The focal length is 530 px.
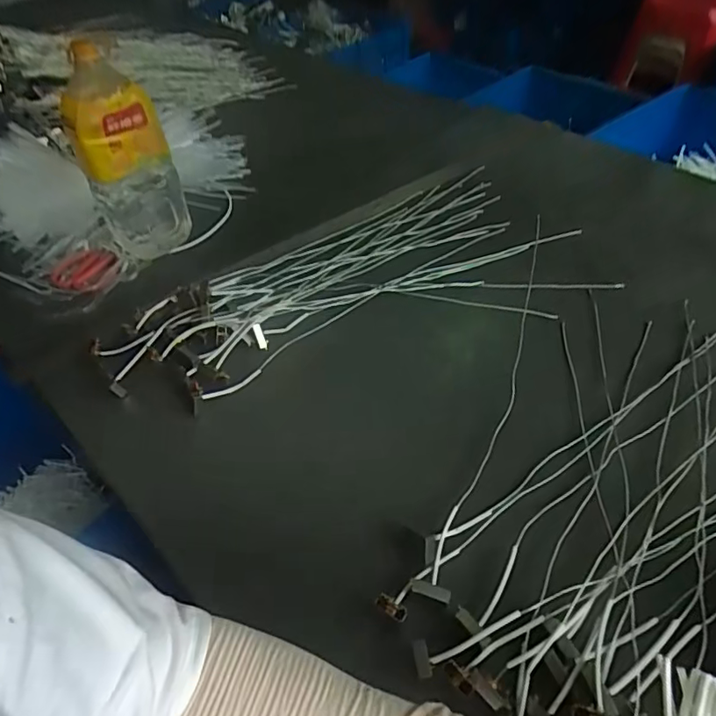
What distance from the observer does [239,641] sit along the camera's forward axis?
326 mm

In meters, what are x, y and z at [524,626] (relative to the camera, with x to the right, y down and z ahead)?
(0.135, 0.217, 0.431)

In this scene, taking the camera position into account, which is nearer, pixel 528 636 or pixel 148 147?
pixel 528 636

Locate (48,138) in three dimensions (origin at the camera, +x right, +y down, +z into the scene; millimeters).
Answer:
(-506, -360, 869)

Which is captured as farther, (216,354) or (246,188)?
(246,188)

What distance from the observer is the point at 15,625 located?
22.7 centimetres

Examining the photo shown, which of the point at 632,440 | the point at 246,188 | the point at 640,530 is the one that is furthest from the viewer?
the point at 246,188

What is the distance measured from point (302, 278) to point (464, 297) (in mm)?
222

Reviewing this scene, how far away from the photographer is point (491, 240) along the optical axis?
0.821 meters

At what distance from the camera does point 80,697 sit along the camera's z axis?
0.248m

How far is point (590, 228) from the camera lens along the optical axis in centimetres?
83.2

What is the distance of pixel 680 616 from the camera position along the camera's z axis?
425 millimetres

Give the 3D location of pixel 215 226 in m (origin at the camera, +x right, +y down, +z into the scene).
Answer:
(-0.237, -0.218, 0.884)

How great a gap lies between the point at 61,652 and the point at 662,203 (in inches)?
37.41

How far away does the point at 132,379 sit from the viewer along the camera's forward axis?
0.624 m

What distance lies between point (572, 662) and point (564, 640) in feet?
0.051

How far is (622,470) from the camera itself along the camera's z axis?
0.554 meters

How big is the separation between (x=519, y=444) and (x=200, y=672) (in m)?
0.398

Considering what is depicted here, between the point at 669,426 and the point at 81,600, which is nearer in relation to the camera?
the point at 81,600

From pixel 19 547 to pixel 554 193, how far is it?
0.832m

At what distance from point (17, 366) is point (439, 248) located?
1.961ft

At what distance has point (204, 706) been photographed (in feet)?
0.977

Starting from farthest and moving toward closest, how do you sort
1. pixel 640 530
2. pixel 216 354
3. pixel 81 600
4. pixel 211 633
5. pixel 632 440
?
1. pixel 216 354
2. pixel 632 440
3. pixel 640 530
4. pixel 211 633
5. pixel 81 600
